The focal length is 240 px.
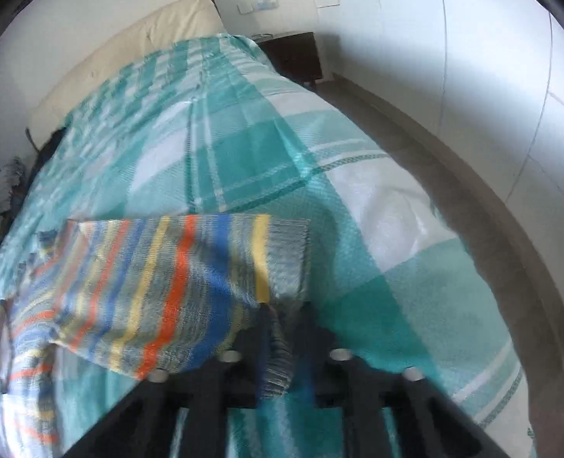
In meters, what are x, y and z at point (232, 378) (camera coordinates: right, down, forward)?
(-0.016, 0.047, 0.063)

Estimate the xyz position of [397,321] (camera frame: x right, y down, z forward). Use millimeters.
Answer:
(53, 42, 93)

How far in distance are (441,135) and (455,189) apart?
0.229 m

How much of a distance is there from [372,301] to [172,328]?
0.104m

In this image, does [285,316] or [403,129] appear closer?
[285,316]

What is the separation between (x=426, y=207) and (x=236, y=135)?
17.4 cm

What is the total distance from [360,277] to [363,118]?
48.85 inches

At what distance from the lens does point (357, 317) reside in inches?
3.95

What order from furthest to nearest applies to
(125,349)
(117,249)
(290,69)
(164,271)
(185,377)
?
(290,69), (117,249), (164,271), (125,349), (185,377)

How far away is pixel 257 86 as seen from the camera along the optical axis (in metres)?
0.307

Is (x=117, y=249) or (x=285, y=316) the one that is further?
(x=117, y=249)

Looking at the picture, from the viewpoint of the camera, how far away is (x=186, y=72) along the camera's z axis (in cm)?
77.9

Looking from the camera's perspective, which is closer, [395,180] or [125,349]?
[125,349]

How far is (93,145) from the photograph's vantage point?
0.625 meters

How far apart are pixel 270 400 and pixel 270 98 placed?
29.6 cm

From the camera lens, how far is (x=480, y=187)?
64.1 centimetres

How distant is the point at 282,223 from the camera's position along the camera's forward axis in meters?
0.134

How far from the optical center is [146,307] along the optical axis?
0.117 metres

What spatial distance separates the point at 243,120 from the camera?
228 millimetres

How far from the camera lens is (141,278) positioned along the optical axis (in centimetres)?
13.1

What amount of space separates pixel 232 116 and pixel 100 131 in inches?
37.47

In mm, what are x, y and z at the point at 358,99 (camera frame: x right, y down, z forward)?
(464, -804, 1249)

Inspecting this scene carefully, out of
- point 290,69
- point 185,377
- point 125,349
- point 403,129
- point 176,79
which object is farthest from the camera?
point 290,69
